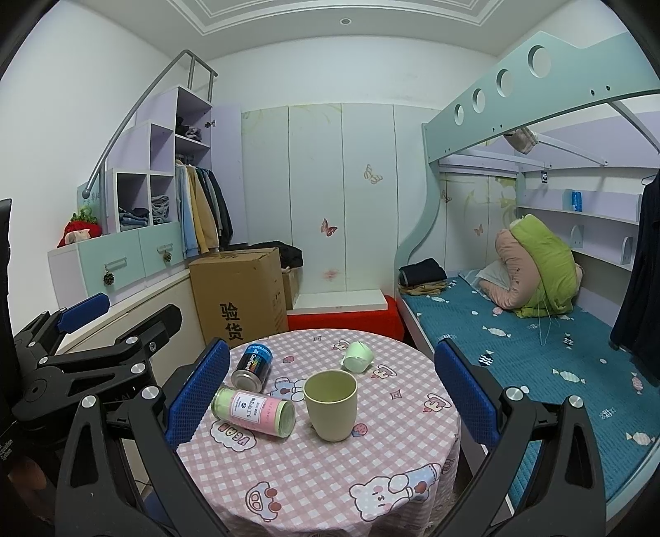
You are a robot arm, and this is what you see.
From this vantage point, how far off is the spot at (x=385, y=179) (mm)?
Close to 1779 mm.

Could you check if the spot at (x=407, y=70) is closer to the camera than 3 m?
yes

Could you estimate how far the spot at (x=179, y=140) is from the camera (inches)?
The camera is 50.3 in from the spot at (x=179, y=140).

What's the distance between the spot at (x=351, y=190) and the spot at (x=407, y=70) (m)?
Roughly 1.189 m in a straight line.

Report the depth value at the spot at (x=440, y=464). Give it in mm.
That's 262 mm.

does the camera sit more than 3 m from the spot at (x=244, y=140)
no

